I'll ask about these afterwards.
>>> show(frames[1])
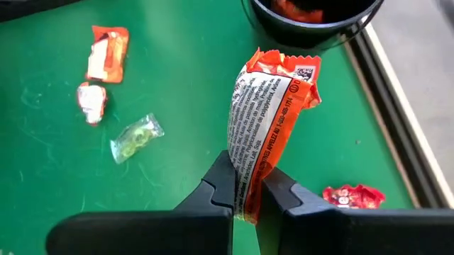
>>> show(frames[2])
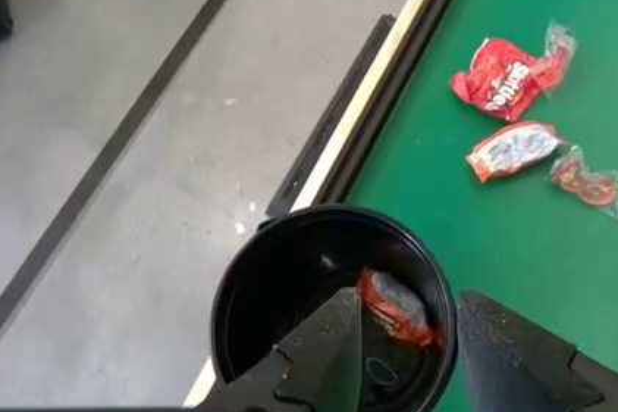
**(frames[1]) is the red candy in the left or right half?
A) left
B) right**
B) right

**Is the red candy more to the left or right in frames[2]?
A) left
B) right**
B) right

